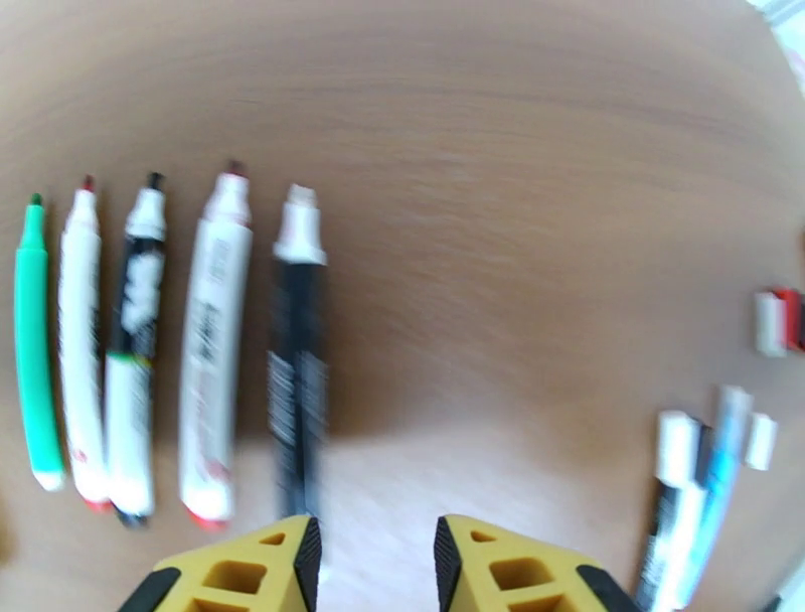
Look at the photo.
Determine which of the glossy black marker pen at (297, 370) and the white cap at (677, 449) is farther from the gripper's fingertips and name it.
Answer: The white cap.
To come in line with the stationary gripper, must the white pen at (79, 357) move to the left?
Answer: No.
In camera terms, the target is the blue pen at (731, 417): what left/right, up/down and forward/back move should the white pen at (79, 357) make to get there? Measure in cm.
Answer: Right: 30.1 cm, down: 3.9 cm, forward: 3.9 cm.
